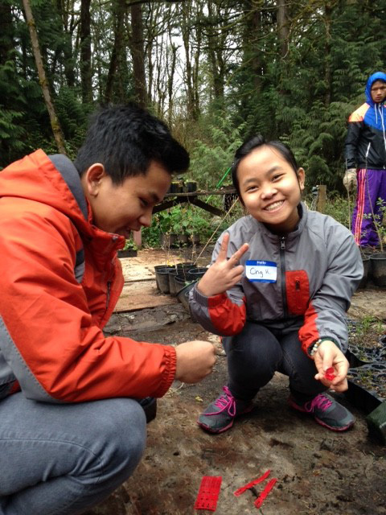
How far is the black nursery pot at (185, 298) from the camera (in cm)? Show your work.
Edges: (193, 280), (187, 311)
True size ≈ 26.5 cm
Size in pixels = √((193 - 187)² + (311 - 280)²) = 32 px
Focal length ≈ 410 px
Distance = focal length · true size / size in pixels = 410 · 26.5 / 32 = 339.5 cm
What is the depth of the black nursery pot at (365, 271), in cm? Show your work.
Edges: (366, 255), (363, 288)
True size ≈ 31.4 cm
Size in pixels = √((366 - 363)² + (288 - 255)²) = 33 px
Distance = focal length · true size / size in pixels = 410 · 31.4 / 33 = 390.1 cm
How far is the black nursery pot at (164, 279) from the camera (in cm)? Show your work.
Edges: (164, 265), (164, 294)
True size ≈ 28.5 cm
Size in pixels = 294 - 265 = 29 px
Distance = focal length · true size / size in pixels = 410 · 28.5 / 29 = 402.9 cm
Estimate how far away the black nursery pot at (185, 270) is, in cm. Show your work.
Edges: (175, 266), (196, 266)
True size ≈ 20.4 cm
Size in pixels = 196 - 175 = 21 px
Distance = focal length · true size / size in pixels = 410 · 20.4 / 21 = 398.3 cm
